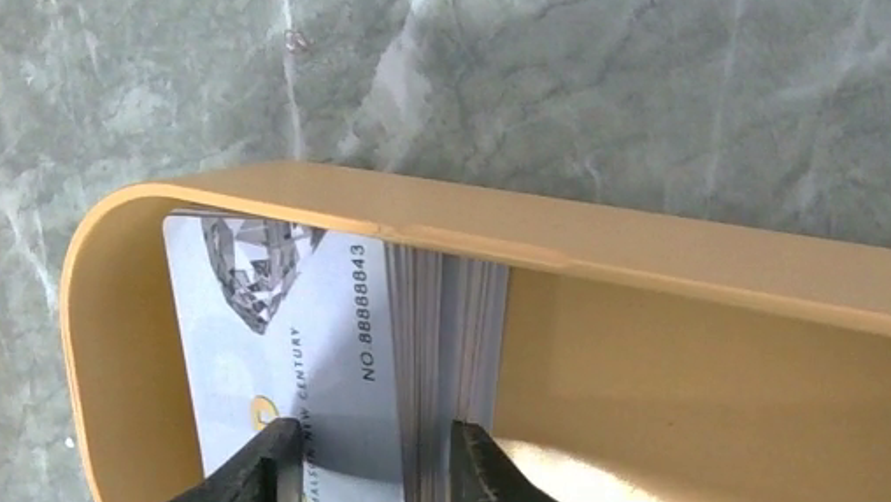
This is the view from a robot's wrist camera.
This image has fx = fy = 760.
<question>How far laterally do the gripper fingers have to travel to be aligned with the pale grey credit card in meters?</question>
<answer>left by 0.018</answer>
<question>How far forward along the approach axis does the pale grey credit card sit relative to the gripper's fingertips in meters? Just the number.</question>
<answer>0.016</answer>
